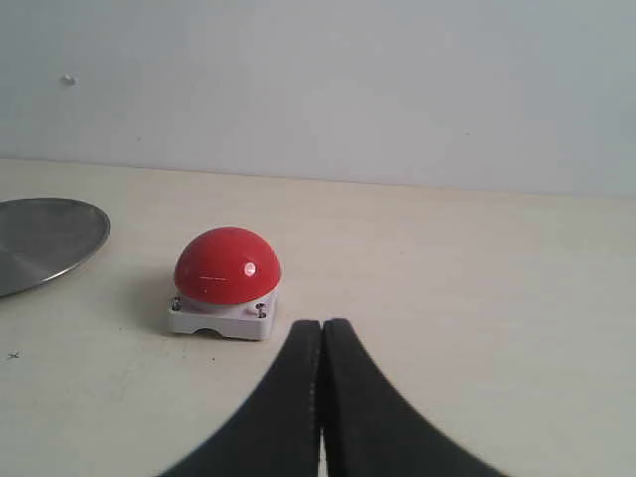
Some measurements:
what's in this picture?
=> a red dome-shaped button on a white base sits on a light wooden-looking surface, with part of a round grey metal object at the left edge and a dark gripper at the bottom.
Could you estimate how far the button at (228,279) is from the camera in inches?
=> 15.2 inches
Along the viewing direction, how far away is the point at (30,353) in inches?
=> 15.6 inches
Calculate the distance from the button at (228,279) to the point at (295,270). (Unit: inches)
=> 5.2 inches
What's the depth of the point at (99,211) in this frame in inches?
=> 22.6 inches
